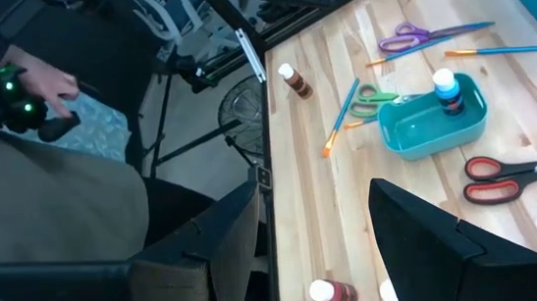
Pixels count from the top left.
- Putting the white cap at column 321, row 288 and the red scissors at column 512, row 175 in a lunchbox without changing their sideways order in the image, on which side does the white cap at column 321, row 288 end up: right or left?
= left
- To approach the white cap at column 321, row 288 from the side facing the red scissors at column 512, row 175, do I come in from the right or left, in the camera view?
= right
